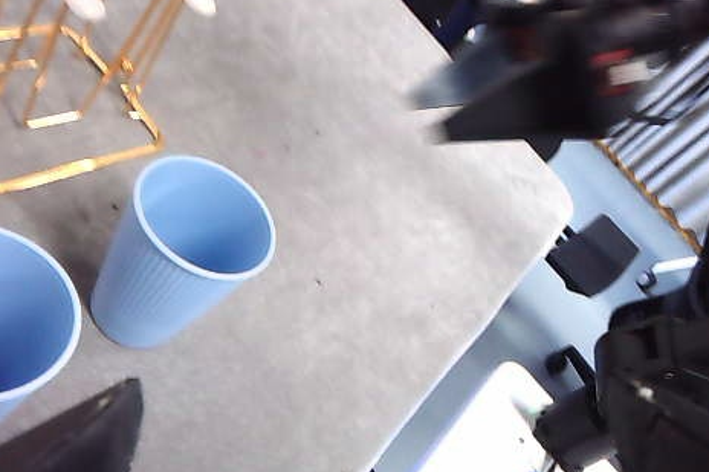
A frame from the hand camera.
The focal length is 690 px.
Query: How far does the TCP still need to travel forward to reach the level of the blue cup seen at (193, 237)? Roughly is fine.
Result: 31 centimeters more.
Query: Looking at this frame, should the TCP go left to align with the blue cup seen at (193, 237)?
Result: Yes
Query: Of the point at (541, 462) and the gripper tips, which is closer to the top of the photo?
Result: The gripper tips are closer to the top edge than the point at (541, 462).
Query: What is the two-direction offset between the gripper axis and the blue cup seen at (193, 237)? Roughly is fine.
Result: It's 12 centimeters to the left and 7 centimeters down in the gripper's frame.
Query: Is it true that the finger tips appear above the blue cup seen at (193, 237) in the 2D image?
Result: No.
